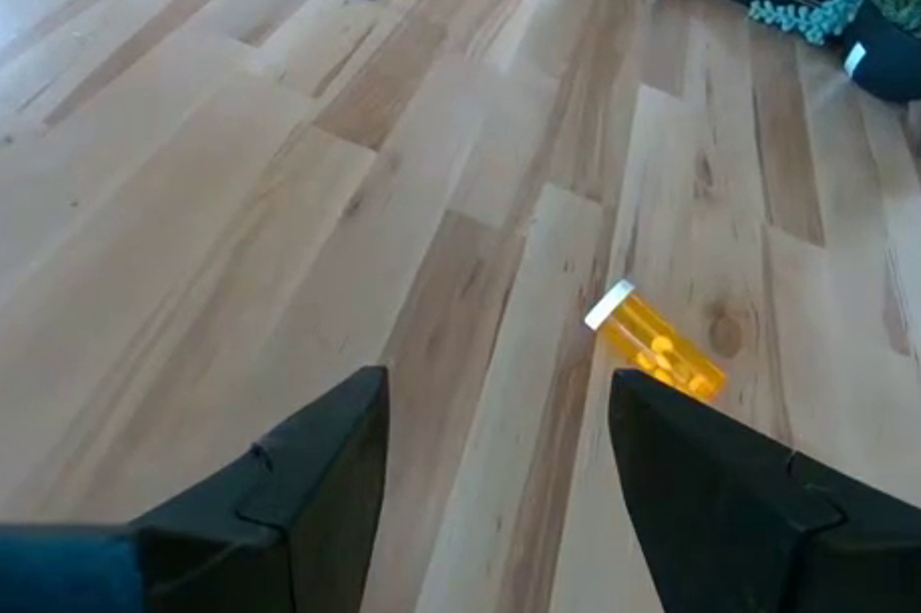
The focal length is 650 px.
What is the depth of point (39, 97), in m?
0.307
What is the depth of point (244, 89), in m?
0.348
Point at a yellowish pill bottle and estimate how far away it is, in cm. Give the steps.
Pixel: (620, 320)
Opposite edges: (604, 298), (709, 401)
Size in the image = sqrt((709 - 604)**2 + (401 - 298)**2) = 147 px
True size ~ 6.5 cm
Distance from the camera = focal length * true size / size in the image = 650 * 6.5 / 147 = 28.7 cm
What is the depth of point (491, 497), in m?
0.246
